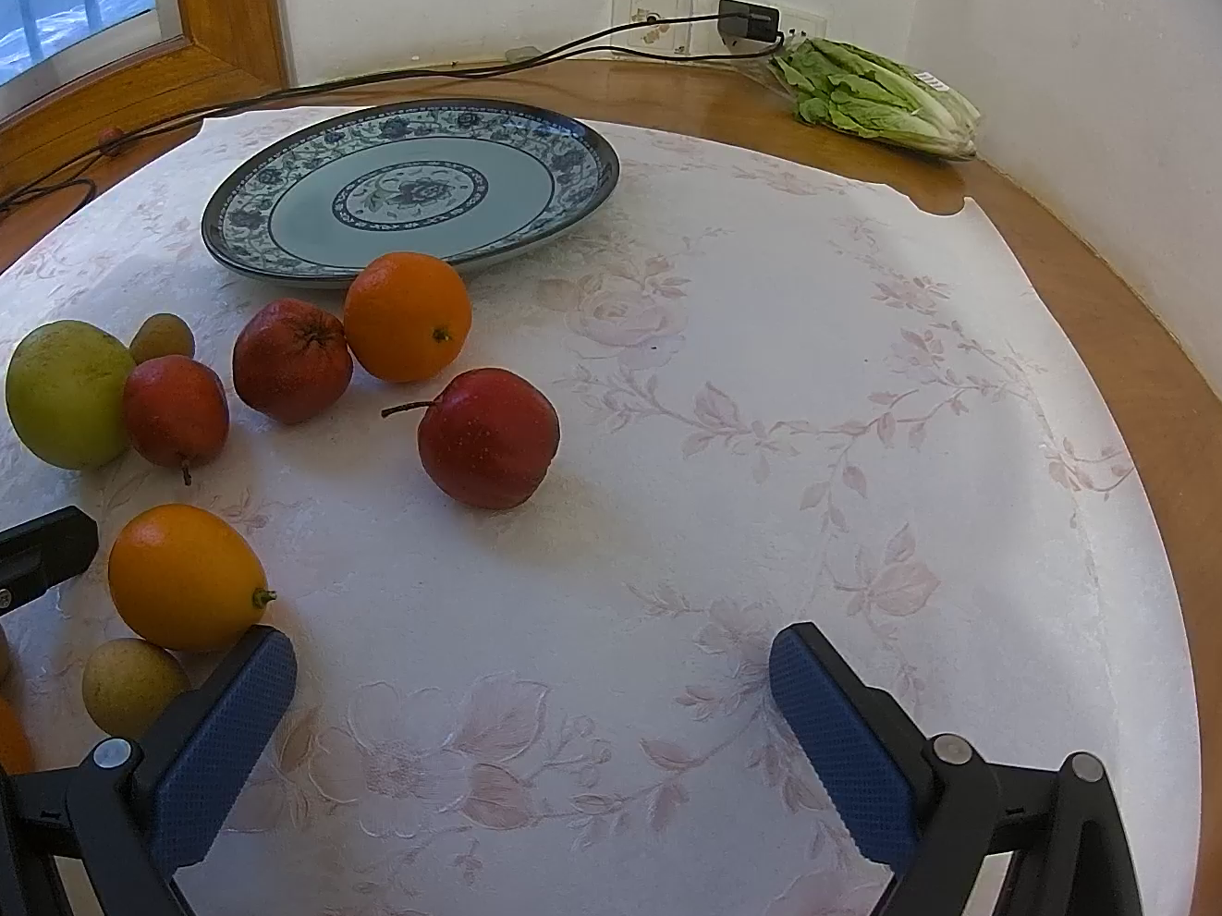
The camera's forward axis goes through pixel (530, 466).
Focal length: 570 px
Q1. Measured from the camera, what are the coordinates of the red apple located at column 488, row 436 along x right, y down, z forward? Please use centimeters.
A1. (-0.9, -0.6, 11.7)

